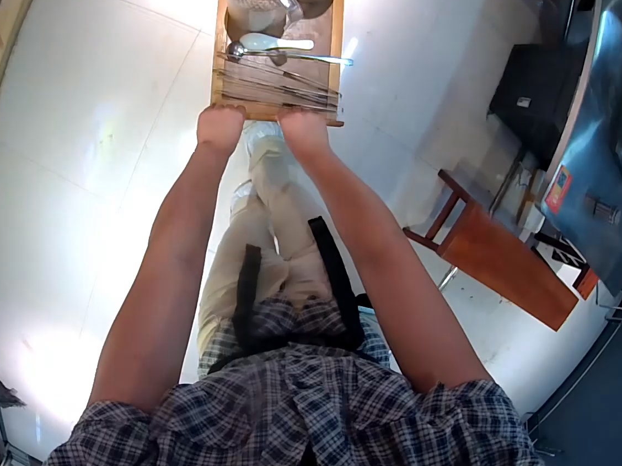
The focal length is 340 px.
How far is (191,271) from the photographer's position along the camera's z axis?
34.6cm

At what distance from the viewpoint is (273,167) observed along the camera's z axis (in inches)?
40.51

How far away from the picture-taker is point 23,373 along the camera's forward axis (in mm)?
1592

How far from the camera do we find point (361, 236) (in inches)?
15.87

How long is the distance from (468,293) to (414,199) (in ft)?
2.73

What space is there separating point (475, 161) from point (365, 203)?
135.9 cm

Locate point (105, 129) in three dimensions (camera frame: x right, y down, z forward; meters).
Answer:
(-0.818, -0.417, 1.128)

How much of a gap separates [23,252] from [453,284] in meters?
2.35

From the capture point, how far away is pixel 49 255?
4.296 feet

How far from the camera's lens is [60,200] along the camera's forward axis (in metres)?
1.19

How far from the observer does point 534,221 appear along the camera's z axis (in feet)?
5.49

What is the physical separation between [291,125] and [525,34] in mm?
1573

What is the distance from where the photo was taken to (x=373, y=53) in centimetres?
124.6

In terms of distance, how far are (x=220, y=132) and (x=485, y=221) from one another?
943 mm

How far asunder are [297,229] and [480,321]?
6.207 feet

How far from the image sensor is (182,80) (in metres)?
1.11

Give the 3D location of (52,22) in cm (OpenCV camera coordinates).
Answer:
(-103.1, -87.2, 87.9)

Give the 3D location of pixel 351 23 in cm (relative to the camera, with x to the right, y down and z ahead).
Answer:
(19.6, -84.2, 118.2)
